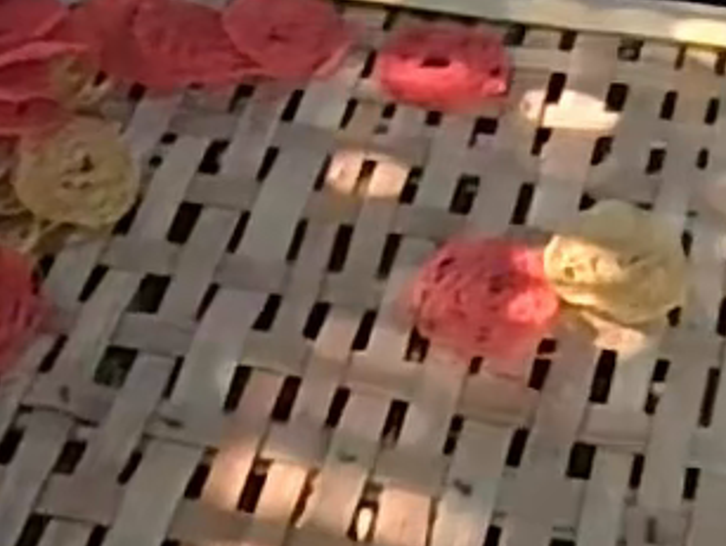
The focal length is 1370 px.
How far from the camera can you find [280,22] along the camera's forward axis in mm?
723

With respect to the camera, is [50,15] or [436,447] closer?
[436,447]

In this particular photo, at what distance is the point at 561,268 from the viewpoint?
0.617m

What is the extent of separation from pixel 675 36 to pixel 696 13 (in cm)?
1.9

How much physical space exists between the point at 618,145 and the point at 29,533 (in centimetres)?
32.6

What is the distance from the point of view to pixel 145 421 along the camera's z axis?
59.1 cm

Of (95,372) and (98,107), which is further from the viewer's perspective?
(98,107)

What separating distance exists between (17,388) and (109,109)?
16.7cm

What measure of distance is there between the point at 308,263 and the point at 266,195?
4.8cm

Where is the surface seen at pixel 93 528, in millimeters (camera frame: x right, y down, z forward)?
(-107, 101, 563)

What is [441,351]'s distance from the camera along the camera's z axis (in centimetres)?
60.2

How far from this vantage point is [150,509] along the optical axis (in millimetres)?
564

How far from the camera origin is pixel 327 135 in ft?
2.236

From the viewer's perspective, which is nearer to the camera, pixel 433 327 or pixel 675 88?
pixel 433 327

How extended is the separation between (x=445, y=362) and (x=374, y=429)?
0.044 meters

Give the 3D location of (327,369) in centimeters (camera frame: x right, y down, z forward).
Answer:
(-1.5, 4.2, 60.0)

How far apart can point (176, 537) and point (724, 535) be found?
21.9 centimetres

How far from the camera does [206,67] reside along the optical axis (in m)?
0.688

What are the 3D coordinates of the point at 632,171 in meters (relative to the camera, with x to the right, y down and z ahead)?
(0.132, -0.050, 0.660)

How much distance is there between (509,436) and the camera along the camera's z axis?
1.898 ft

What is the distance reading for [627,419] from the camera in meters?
0.580
